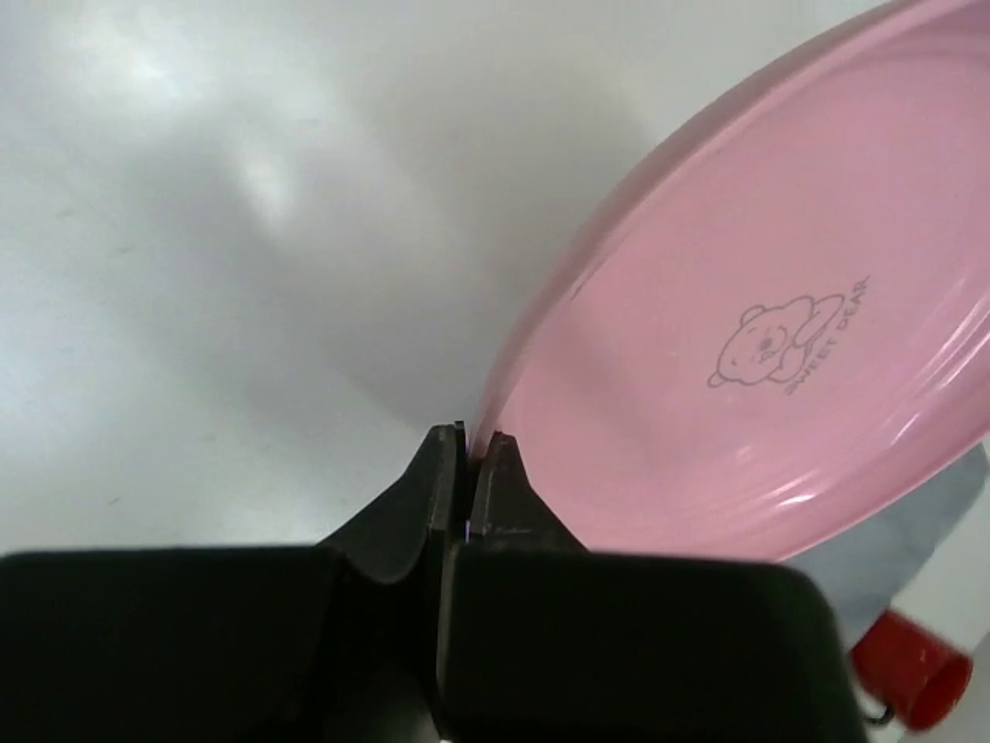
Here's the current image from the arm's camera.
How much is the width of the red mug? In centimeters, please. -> The real width of the red mug is roughly 10.0 cm.
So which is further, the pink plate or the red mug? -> Between the pink plate and the red mug, the object deeper in the scene is the red mug.
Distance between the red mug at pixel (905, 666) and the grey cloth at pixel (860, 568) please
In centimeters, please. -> The distance of the red mug at pixel (905, 666) from the grey cloth at pixel (860, 568) is about 8.5 cm.
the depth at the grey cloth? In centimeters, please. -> Measured from the camera, the grey cloth is 57.1 cm away.
